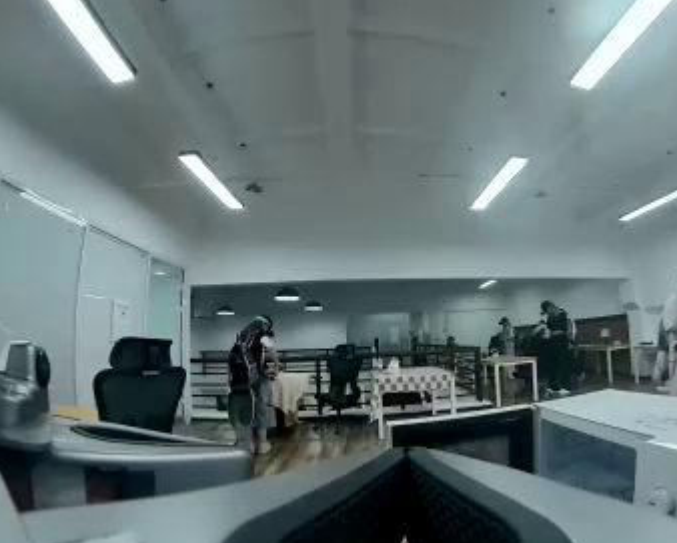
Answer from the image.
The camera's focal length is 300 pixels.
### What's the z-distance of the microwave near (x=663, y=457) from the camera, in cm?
The depth is 20.6 centimeters.

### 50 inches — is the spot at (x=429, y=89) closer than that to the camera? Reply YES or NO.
NO

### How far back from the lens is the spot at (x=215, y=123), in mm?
3503 millimeters.

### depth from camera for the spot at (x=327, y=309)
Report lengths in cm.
The spot at (x=327, y=309) sits about 553.7 centimeters away.

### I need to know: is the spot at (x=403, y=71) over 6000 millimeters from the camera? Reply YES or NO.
NO

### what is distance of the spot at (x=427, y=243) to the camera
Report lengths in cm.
It's roughly 468.7 centimeters from the lens.

